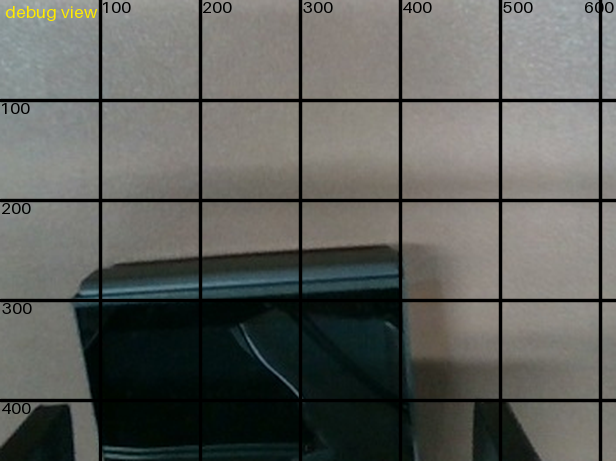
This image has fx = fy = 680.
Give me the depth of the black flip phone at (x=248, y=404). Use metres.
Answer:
It's 0.142 m away.
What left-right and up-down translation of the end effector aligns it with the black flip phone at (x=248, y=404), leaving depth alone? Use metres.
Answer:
0.005 m left and 0.013 m up should do it.
